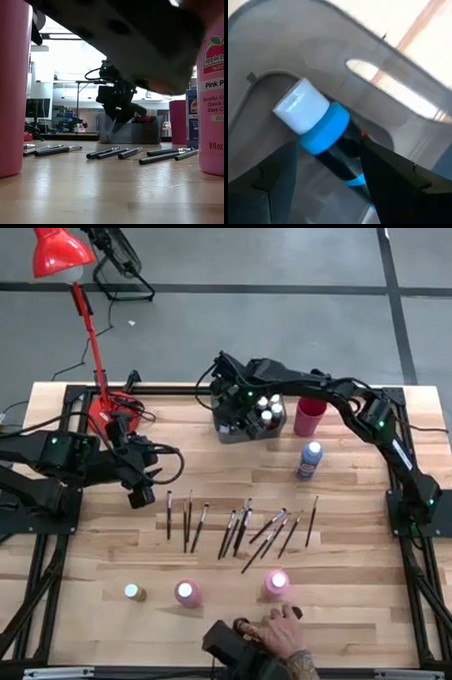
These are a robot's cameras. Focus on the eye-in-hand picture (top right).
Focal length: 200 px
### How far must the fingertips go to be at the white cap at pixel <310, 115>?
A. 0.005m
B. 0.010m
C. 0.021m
C

